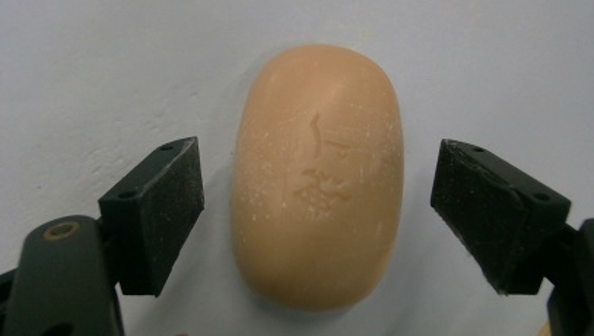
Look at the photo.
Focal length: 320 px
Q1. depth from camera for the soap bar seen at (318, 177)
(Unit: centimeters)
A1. Estimated at 8.4 centimeters.

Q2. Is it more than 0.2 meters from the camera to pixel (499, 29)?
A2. no

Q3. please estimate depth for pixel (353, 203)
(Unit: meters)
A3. Looks like 0.084 meters.

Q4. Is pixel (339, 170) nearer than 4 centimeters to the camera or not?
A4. no

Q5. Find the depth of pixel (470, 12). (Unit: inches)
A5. About 5.6 inches.

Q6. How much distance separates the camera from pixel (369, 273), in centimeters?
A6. Close to 8.7 centimeters.

